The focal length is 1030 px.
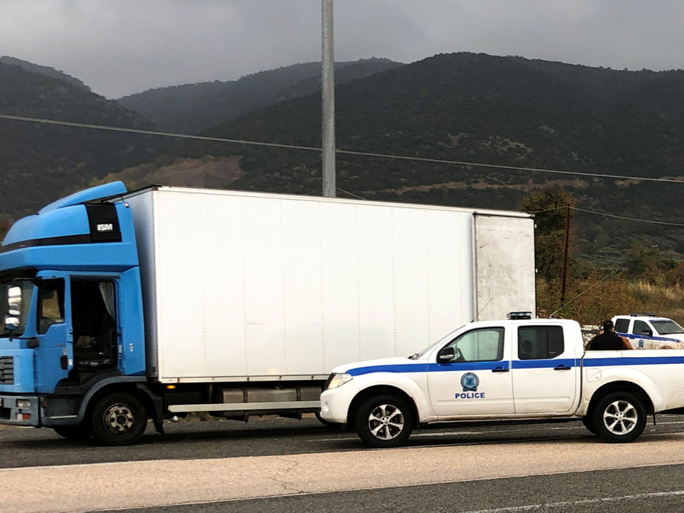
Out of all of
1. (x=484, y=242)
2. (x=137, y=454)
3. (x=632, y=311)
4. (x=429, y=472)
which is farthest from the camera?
(x=632, y=311)

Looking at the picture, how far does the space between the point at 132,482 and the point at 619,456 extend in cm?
594

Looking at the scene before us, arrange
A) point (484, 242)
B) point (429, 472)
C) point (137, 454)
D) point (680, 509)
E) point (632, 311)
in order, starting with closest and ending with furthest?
point (680, 509)
point (429, 472)
point (137, 454)
point (484, 242)
point (632, 311)

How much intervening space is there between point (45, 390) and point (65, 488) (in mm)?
4071

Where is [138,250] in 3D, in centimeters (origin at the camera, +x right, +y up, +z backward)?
(-301, 9, -1542)

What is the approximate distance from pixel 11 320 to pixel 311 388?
449 cm

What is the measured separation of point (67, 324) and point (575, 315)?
2534 cm

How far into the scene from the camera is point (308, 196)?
16.4 m

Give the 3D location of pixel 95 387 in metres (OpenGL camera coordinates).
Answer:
(-3.43, -1.82, -14.54)

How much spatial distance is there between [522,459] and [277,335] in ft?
15.4

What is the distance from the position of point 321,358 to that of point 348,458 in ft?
10.9

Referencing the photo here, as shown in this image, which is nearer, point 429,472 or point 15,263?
point 429,472

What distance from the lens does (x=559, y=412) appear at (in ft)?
47.3

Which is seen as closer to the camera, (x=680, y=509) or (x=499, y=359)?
(x=680, y=509)

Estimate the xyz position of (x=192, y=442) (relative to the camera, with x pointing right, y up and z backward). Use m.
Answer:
(-2.29, -2.84, -15.88)

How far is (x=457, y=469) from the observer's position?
38.4 ft

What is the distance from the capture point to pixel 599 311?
38.7 metres

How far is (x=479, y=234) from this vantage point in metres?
17.7

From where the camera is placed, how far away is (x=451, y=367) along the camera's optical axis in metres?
14.3

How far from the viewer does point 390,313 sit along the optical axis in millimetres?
16733

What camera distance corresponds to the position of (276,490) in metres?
10.3

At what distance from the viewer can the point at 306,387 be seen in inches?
627
